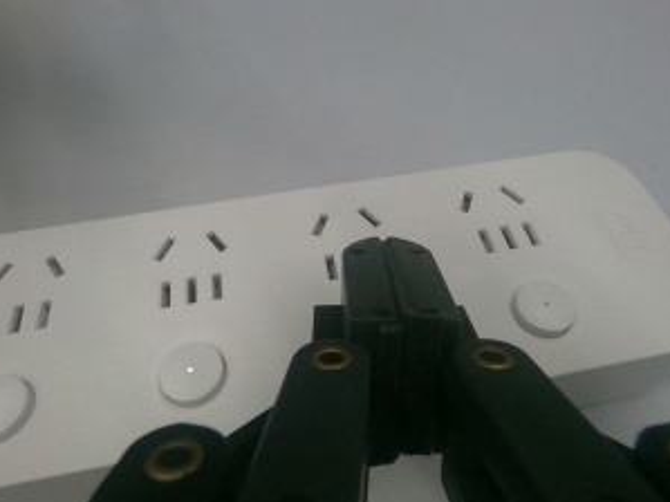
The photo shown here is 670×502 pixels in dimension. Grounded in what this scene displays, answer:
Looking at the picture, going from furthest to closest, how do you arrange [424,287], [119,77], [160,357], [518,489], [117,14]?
[117,14] > [119,77] > [160,357] > [424,287] > [518,489]

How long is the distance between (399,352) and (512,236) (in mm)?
72

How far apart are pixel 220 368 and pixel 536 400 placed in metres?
0.071

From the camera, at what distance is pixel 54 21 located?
25.3 cm

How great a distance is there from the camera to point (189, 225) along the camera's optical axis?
0.135 meters

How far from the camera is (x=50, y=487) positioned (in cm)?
10.1

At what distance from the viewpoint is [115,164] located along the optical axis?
0.633 ft

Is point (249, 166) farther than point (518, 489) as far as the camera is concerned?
Yes

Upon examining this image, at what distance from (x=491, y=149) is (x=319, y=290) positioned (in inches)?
4.44

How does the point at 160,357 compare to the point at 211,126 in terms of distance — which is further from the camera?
the point at 211,126

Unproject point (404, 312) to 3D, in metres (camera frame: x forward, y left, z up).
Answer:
(0.074, -0.011, -0.009)

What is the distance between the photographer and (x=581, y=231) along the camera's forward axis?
13.3 centimetres

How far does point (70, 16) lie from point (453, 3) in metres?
0.206

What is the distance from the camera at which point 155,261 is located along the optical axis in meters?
0.128

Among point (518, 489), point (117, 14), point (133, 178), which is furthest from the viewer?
point (117, 14)

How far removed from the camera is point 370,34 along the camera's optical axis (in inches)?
9.67

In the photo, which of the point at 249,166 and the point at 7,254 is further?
the point at 249,166

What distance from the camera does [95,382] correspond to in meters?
0.109

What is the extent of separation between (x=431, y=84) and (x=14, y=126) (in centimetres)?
18.3

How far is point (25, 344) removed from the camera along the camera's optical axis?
11.4cm

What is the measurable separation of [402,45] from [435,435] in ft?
0.692

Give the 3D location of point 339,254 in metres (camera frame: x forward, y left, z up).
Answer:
(0.129, -0.001, -0.001)

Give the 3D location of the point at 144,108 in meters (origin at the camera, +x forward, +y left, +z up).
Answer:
(0.213, 0.084, 0.063)
